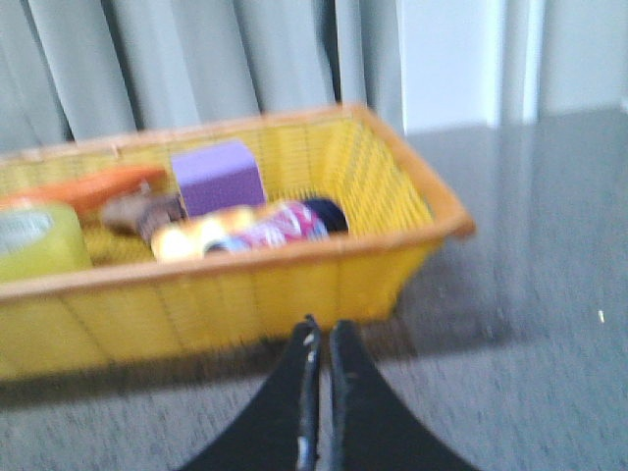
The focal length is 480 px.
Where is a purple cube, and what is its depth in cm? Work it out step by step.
Location: (219, 176)
Opposite edges: (180, 187), (258, 169)
Size in the image = √((258 - 180)² + (187 - 169)²) = 80 px
True size ≈ 5.8 cm
Distance = focal length · true size / size in the image = 480 · 5.8 / 80 = 34.8 cm
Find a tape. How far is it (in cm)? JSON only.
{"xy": [37, 243], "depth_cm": 29.4}
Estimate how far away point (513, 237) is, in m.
0.352
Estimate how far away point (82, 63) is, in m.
0.574
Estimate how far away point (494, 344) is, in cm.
24.9
